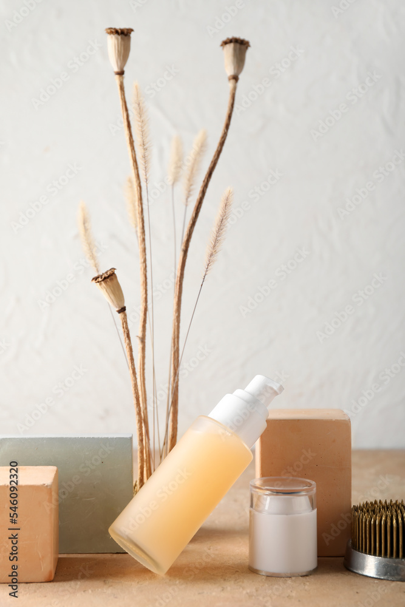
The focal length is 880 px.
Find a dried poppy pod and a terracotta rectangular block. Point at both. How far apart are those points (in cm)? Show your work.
Dried poppy pod: at (118, 47), depth ≈ 57.9 cm
Terracotta rectangular block: at (314, 462), depth ≈ 53.5 cm
Gap across the image ≈ 29.4 cm
Depth gap = 57.9 - 53.5 = 4.4 cm
Straight-line distance = √(gap across the image² + depth gap²) = √(29.4² + 4.4²) = 29.7 cm
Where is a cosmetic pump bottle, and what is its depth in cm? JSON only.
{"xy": [194, 477], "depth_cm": 49.1}
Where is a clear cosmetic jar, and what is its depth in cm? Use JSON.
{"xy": [283, 526], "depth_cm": 49.7}
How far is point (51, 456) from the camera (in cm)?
53.7
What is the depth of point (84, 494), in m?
0.535
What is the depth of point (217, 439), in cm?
49.5
